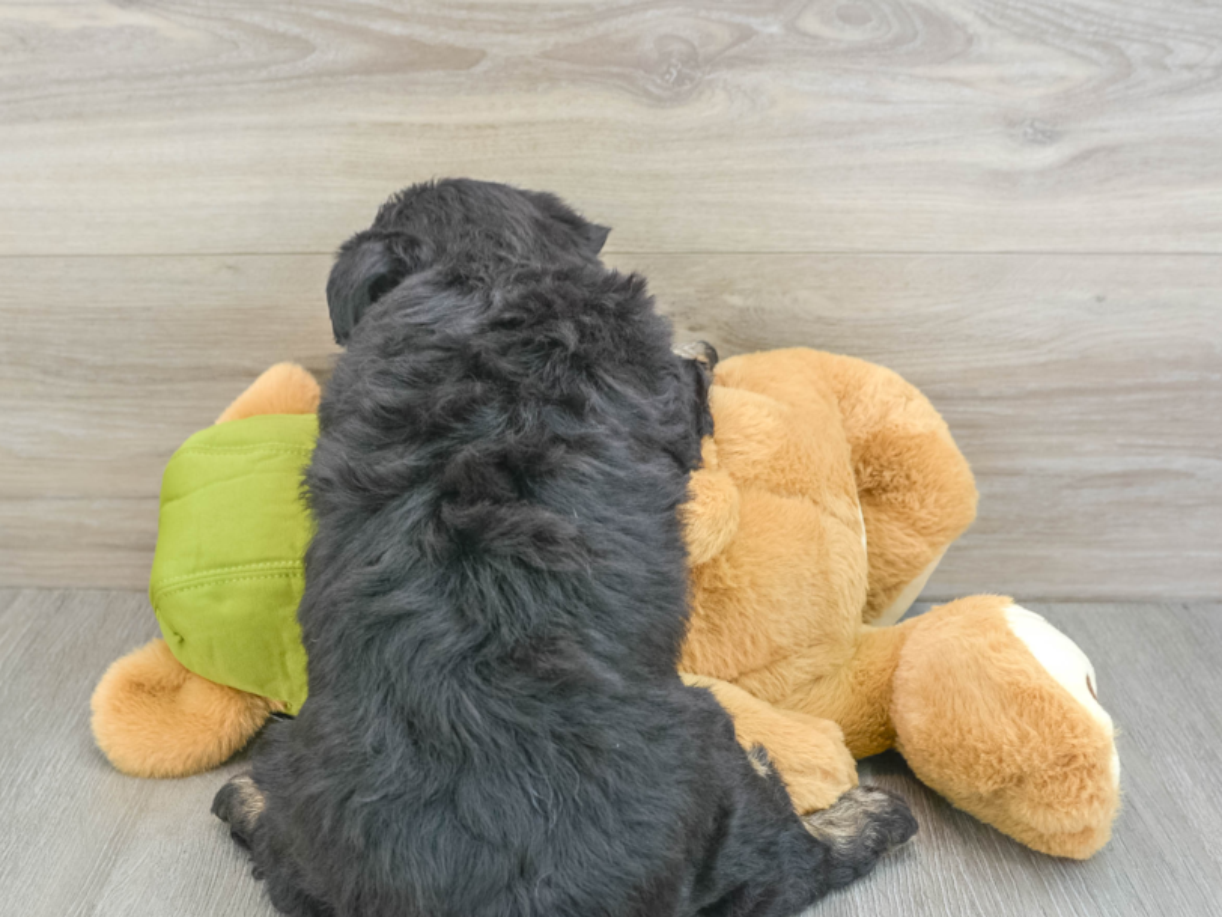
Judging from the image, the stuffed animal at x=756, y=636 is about 38.0 cm long.
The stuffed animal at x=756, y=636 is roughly 18.7 cm across.
